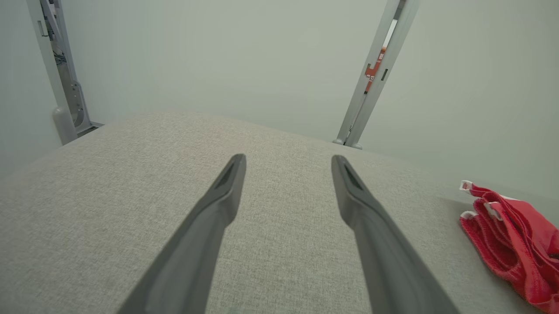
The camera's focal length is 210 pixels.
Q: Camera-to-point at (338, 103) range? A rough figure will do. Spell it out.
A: Sixty-nine centimetres
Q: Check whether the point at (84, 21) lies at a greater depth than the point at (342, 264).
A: Yes
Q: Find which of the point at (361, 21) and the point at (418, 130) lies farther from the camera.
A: The point at (418, 130)
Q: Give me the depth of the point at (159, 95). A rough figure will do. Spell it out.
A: Seventy-five centimetres
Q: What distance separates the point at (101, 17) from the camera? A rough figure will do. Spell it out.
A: Sixty-four centimetres
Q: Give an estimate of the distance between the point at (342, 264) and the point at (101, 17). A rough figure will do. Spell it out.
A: Ninety-two centimetres
